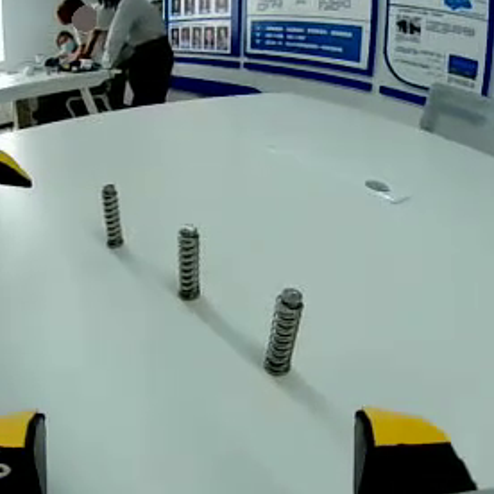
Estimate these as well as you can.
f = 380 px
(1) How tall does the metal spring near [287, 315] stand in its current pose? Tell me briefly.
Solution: Its top is 2.3 inches up.
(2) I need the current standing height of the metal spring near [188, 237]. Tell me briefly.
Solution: It's 2.2 inches tall.
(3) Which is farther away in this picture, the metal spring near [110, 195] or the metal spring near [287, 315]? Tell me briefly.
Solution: The metal spring near [110, 195] sits farther back.
